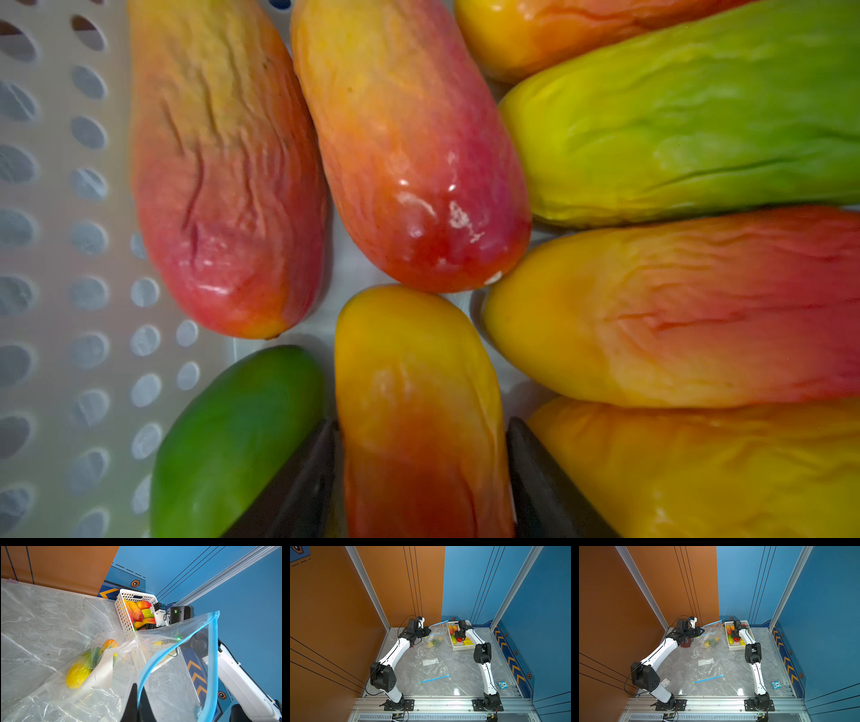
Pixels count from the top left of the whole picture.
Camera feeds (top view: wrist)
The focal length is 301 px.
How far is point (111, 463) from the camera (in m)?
0.09
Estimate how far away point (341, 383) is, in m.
0.09
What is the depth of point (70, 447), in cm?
8.6
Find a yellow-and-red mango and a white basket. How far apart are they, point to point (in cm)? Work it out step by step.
Yellow-and-red mango: at (414, 374), depth ≈ 7.9 cm
White basket: at (87, 298), depth ≈ 8.4 cm
Gap across the image ≈ 9.4 cm
Depth gap = 8.4 − 7.9 = 0.5 cm
Distance = √(gap across the image² + depth gap²) = √(9.4² + 0.5²) = 9.4 cm
